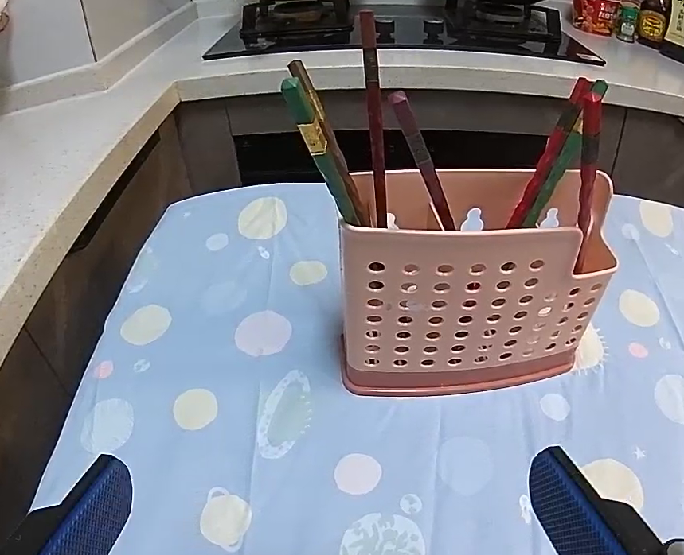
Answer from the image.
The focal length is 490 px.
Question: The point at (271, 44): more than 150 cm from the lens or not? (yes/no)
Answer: no

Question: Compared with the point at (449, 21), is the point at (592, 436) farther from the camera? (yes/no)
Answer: no

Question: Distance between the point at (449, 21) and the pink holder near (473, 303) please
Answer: Around 88.6 cm.

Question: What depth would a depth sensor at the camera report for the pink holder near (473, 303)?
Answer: Close to 28.9 cm.

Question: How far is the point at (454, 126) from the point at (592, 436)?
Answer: Close to 61.9 cm.

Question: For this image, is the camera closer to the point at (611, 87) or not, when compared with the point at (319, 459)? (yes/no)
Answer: no

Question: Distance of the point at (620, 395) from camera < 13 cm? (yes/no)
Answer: no

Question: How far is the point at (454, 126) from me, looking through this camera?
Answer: 80.2 cm.

